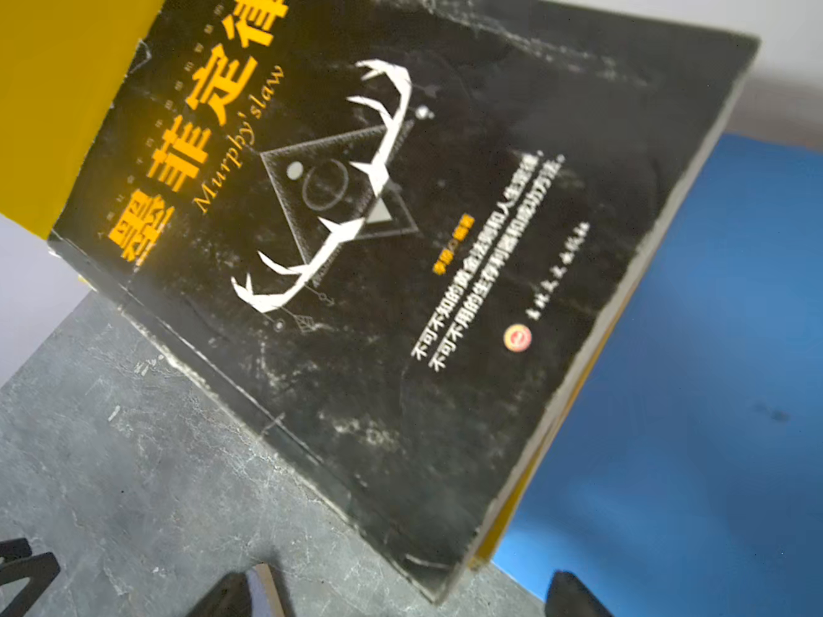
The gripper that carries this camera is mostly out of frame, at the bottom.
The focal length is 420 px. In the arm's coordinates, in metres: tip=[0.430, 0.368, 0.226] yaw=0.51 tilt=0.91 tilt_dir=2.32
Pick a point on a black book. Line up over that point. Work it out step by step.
Black book: pixel (375, 199)
Going straight down, the gripper lands at: (397, 593)
Error right in the image ≈ -0.004 m
Error up in the image ≈ 0.102 m
Image right, in the arm's axes = (cos(yaw), sin(yaw)) = (cos(0.51), sin(0.51)) = (0.873, 0.488)
Image up, in the arm's axes = (-sin(yaw), cos(yaw)) = (-0.488, 0.873)
Move = error right * image right + error up * image up = -0.004 * (0.873, 0.488) + 0.102 * (-0.488, 0.873) = (-0.053, 0.087) m
Goal = tip + move = (0.430, 0.368) + (-0.053, 0.087) = (0.377, 0.455) m
Length of the move = sqrt((-0.053)^2 + 0.087^2) = 0.102 m
Lined up before moving (within 0.02 m)? 0.102 >= 0.02, so no
